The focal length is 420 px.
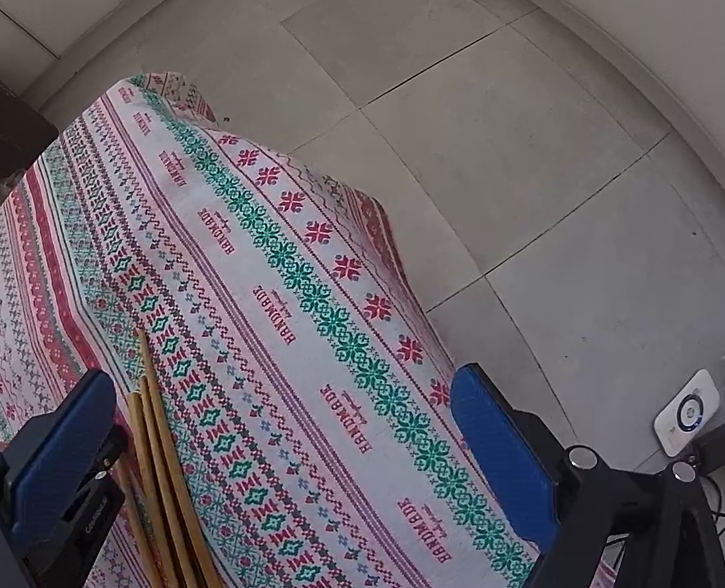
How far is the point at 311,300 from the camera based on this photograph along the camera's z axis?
23.0cm

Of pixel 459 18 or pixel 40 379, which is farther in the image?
pixel 459 18

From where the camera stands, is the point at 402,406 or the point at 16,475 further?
the point at 402,406

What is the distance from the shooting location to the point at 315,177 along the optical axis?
0.894 feet

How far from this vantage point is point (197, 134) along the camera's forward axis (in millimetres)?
285

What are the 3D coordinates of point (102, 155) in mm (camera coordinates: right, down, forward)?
(-227, -122, 304)

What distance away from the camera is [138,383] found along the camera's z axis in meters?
0.242

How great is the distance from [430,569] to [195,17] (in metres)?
1.031

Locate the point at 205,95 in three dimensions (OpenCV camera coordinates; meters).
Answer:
(-0.276, -0.362, 0.659)

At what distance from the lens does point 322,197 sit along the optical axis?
0.259 metres

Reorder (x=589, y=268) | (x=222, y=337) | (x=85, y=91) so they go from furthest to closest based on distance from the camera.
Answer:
(x=85, y=91) → (x=589, y=268) → (x=222, y=337)

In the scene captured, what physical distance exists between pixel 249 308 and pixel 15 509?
0.192 metres

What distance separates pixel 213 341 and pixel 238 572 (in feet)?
0.474

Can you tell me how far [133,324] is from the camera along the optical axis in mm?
255

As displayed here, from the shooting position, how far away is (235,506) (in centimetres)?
20.9

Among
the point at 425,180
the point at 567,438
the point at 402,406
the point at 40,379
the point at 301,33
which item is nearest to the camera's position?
the point at 402,406

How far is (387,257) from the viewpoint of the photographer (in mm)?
316

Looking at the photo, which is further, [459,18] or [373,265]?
[459,18]

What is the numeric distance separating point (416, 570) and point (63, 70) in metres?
1.220

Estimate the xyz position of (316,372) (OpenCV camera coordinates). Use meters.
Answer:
(-0.024, 0.042, 0.218)

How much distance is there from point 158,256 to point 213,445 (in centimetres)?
13.1

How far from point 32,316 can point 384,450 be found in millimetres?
303

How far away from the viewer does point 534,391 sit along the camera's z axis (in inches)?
16.94
